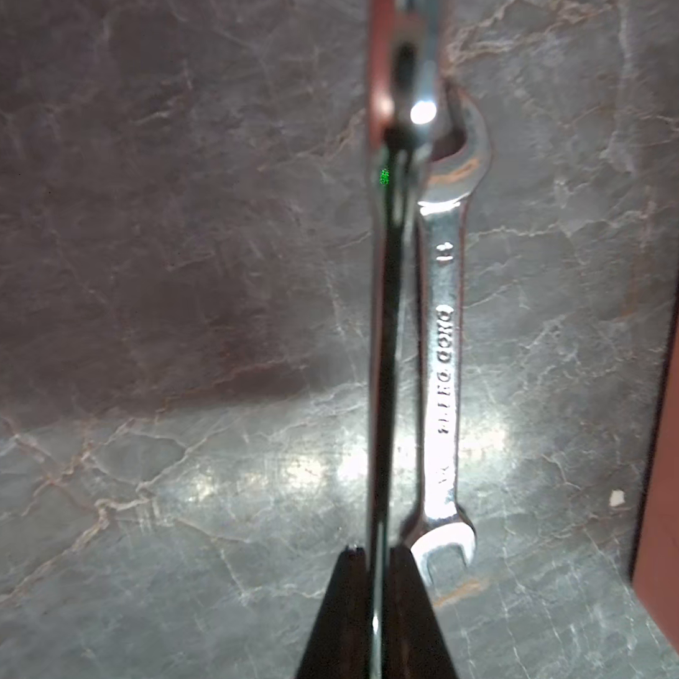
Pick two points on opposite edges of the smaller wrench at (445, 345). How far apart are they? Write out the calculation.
True size ≈ 14.0 cm
Endpoints: (437, 549), (457, 88)
Apparent size = sqrt((457 - 437)^2 + (549 - 88)^2) = 461 px
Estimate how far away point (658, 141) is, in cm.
13.5
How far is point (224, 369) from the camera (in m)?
0.123
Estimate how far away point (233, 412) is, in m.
0.126
